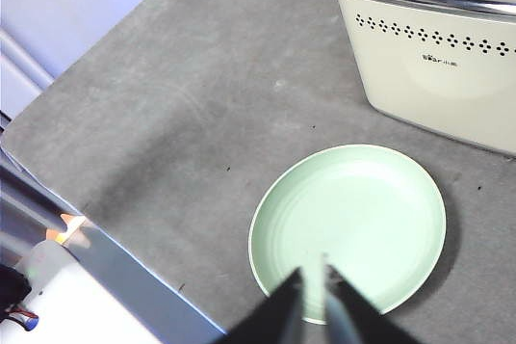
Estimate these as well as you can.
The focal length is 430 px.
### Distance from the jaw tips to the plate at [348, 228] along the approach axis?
Approximately 0.28 m.

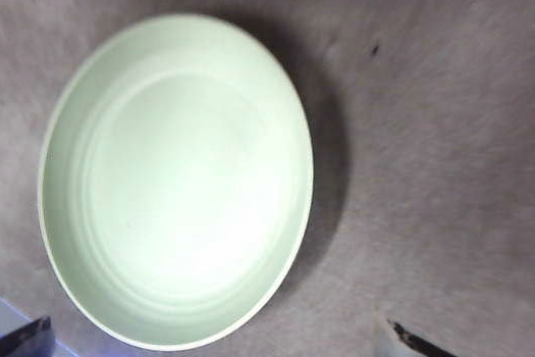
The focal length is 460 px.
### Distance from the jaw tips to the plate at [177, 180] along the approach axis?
Approximately 0.17 m.

